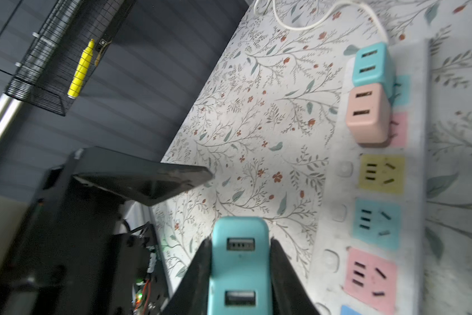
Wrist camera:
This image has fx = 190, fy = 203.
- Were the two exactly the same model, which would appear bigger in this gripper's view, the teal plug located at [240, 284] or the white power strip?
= the teal plug
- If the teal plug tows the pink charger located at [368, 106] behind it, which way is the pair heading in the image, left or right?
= left
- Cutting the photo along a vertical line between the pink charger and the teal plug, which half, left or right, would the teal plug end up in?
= left
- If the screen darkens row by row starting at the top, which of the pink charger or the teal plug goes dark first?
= the pink charger
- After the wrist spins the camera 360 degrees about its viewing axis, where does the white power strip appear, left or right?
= right
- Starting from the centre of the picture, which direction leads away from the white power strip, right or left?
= left
